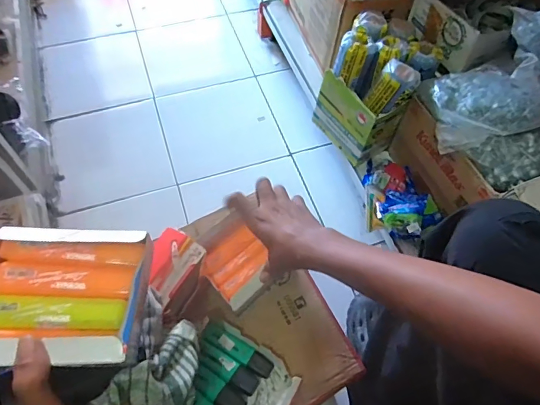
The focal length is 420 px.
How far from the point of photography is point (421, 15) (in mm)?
831

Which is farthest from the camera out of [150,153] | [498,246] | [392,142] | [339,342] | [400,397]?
[150,153]

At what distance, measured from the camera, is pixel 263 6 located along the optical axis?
1.157 m

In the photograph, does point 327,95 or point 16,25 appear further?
point 16,25

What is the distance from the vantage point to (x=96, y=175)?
1041 millimetres

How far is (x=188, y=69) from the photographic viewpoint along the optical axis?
4.015 feet

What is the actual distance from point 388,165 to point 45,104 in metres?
0.904

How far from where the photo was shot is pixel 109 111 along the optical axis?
1.143 m

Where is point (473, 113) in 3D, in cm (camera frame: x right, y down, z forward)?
(36.2, -16.0, 72.7)

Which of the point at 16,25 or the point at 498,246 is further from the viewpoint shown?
the point at 16,25

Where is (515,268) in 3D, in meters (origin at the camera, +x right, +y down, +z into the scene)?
(0.227, 0.060, 0.388)

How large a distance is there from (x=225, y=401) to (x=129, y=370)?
0.734 ft

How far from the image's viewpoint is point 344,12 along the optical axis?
2.777 ft

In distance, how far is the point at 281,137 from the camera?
1105 millimetres

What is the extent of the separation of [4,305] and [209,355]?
0.947 feet

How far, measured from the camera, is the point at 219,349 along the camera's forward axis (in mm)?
581

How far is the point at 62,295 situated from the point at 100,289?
0.090 feet

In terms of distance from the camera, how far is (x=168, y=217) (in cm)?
99.9

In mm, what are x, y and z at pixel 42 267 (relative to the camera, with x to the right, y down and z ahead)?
(-180, 51, 348)

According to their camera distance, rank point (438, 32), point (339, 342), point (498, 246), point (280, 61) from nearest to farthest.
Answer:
point (498, 246) < point (339, 342) < point (438, 32) < point (280, 61)

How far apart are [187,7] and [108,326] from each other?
1242 mm

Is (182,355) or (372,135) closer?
(182,355)

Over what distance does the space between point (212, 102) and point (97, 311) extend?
2.988 ft
